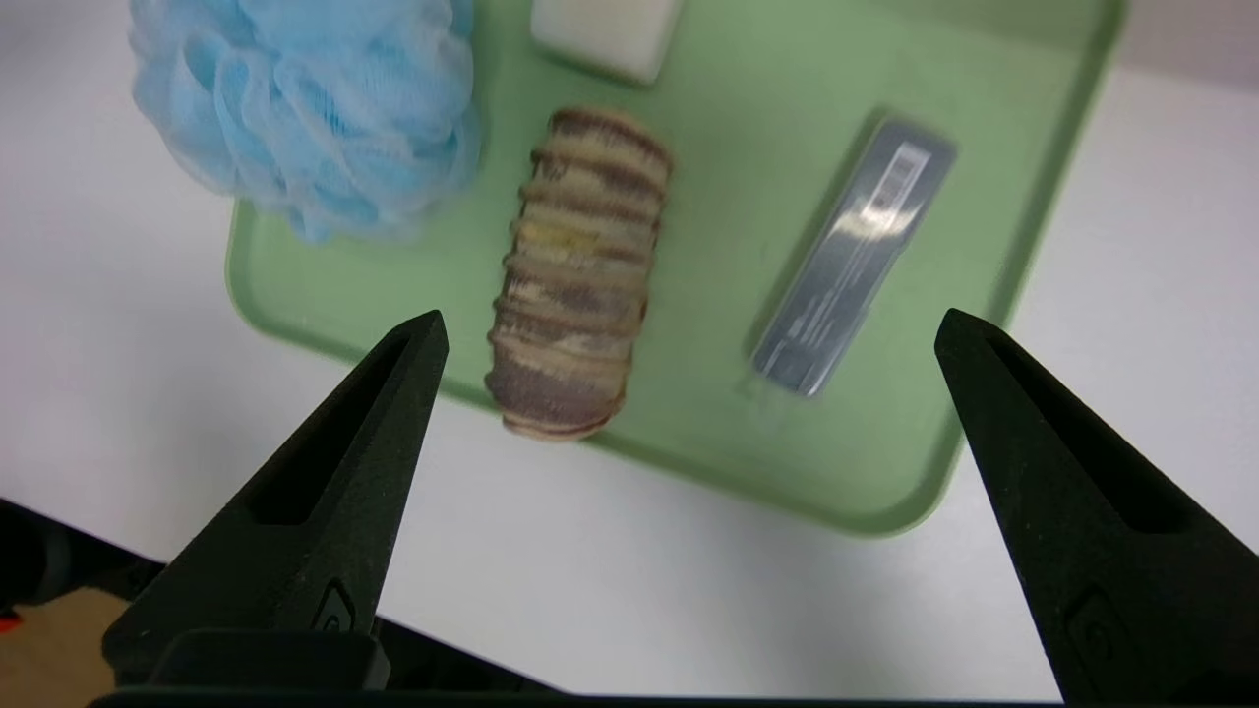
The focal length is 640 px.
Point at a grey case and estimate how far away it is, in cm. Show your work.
Location: (857, 256)
Edges: (782, 387), (924, 127)
Size in the image = √((924 - 782)² + (387 - 127)²) = 296 px
Actual size ≈ 12.6 cm
Distance = focal length · actual size / size in the image = 640 · 12.6 / 296 = 27.2 cm
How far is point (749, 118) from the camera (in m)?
0.29
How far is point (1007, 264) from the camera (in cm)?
27.8
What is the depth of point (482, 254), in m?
0.32
